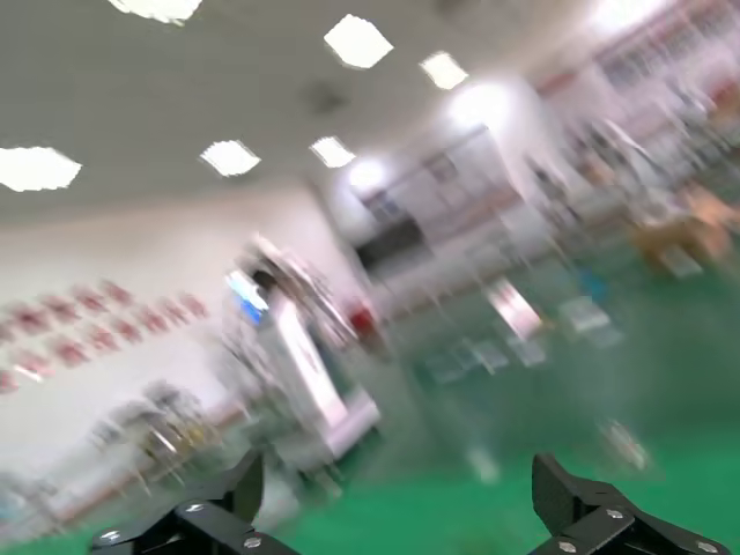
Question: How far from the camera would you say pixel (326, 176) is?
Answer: Depth: 7.783 m.

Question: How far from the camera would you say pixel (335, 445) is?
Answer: Depth: 2.895 m.

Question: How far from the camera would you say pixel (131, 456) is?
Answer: Depth: 5.178 m.

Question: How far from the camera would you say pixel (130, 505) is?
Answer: Depth: 4.635 m.

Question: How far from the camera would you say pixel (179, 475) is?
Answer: Depth: 5.009 m.

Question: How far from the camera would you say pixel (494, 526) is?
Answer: Depth: 0.569 m.

